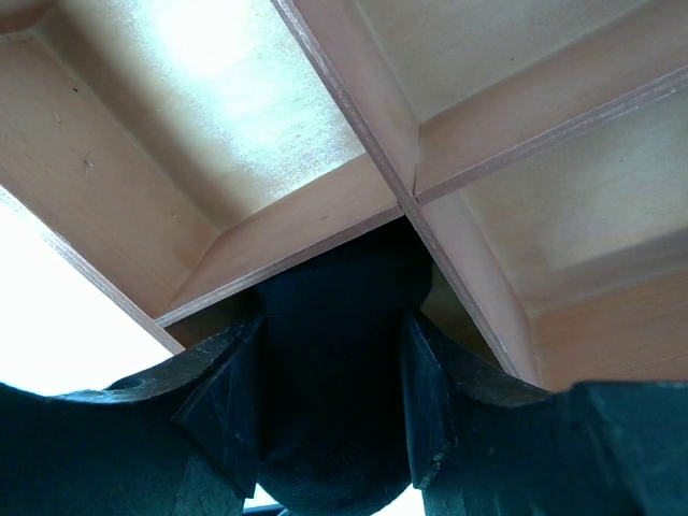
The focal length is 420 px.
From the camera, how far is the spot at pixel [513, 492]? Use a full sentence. The range from the camera to the spot at pixel [513, 492] is 1.9 inches.
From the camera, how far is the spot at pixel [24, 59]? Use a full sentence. The range from the camera to the spot at pixel [24, 59] is 4.6 inches.
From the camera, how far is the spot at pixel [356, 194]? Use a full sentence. The range from the camera to the spot at pixel [356, 194] is 4.2 inches.
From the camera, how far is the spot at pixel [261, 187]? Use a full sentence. The range from the camera to the spot at pixel [261, 187] is 5.6 inches.
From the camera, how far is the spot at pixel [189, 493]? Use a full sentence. The range from the camera to the spot at pixel [189, 493] is 2.9 inches.
